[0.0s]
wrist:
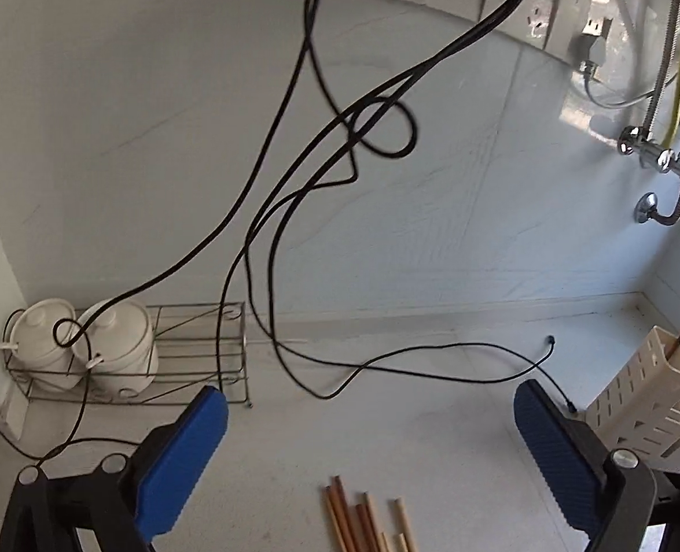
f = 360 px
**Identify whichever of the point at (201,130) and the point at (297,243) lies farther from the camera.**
point at (297,243)

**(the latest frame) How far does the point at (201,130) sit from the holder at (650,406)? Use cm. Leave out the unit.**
54.9

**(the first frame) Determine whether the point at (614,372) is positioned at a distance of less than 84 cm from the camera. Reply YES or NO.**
YES

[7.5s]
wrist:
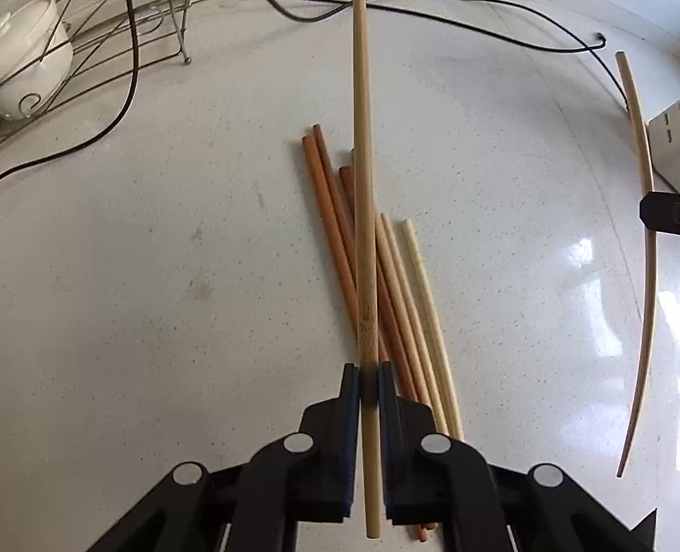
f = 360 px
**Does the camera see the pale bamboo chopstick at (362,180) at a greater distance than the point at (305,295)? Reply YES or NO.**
NO

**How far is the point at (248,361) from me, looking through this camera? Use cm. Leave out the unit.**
19.4

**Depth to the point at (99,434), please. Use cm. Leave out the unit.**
17.6

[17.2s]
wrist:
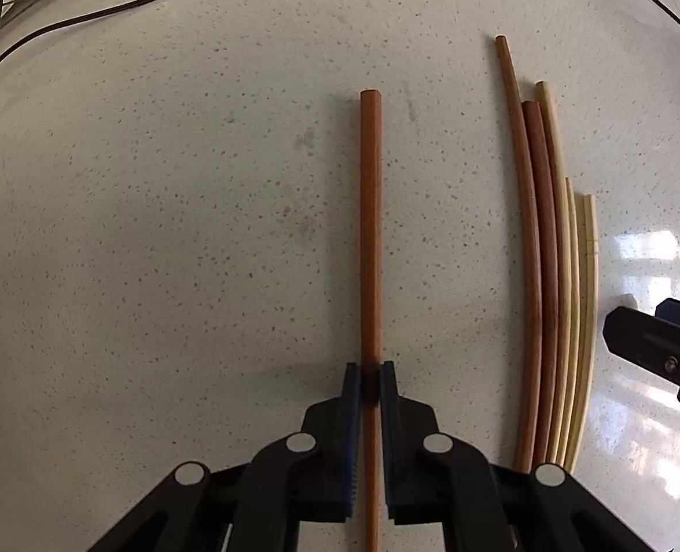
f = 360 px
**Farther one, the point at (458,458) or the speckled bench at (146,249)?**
speckled bench at (146,249)

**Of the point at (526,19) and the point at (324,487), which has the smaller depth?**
point at (324,487)

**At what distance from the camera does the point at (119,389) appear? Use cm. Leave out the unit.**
12.8

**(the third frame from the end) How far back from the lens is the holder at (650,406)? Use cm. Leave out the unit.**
26.6

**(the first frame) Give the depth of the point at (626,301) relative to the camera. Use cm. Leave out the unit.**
60.9

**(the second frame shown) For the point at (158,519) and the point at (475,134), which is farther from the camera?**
point at (475,134)

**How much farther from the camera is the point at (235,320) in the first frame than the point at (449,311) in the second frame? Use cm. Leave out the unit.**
21.1

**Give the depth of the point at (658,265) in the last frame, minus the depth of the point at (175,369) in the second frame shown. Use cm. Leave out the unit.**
-6.4

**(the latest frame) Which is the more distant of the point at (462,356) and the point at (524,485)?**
point at (462,356)

